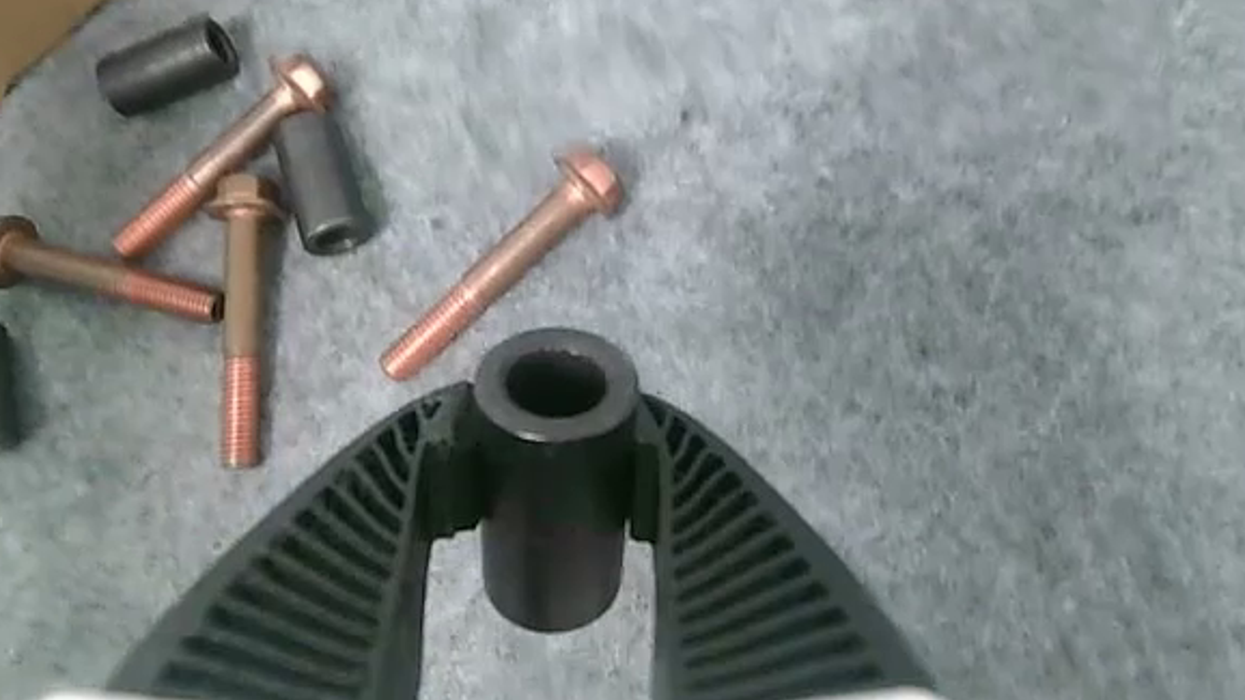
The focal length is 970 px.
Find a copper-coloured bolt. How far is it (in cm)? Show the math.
Pixel: (591, 190)
Edge pixels: (405, 332), (608, 165)
Size in pixels = √((608 - 405)² + (332 - 165)²) = 263 px
Real size ≈ 6.6 cm
Distance = focal length × real size / size in pixels = 970 × 6.6 / 263 = 24.3 cm
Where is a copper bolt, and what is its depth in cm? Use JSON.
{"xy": [7, 250], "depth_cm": 26.5}
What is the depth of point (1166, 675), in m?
0.195
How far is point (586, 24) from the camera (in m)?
0.265
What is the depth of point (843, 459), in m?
0.220
